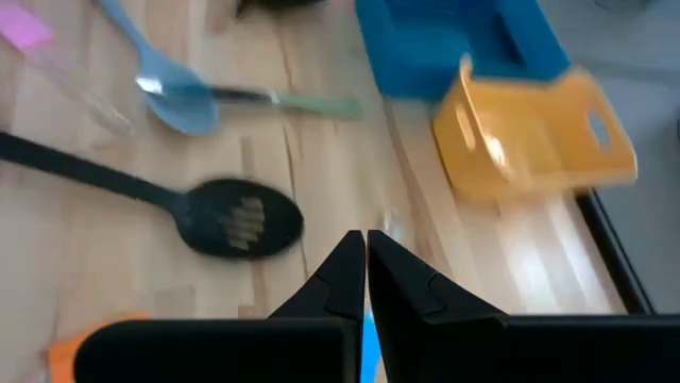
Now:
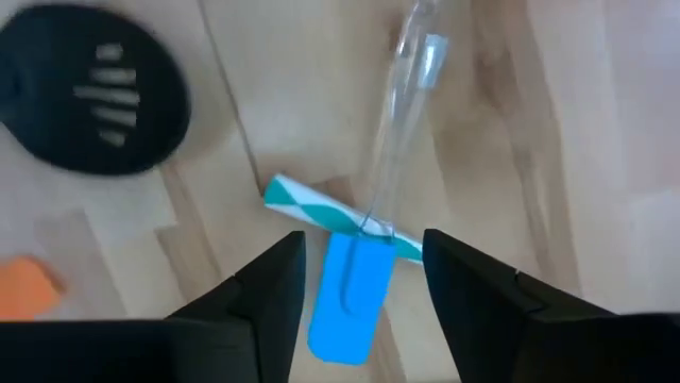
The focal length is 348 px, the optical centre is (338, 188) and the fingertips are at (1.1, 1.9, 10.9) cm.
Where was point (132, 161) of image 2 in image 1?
[243, 254]
